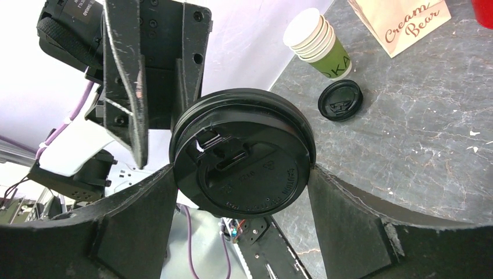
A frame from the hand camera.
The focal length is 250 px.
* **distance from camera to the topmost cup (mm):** 499
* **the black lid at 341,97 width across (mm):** 92
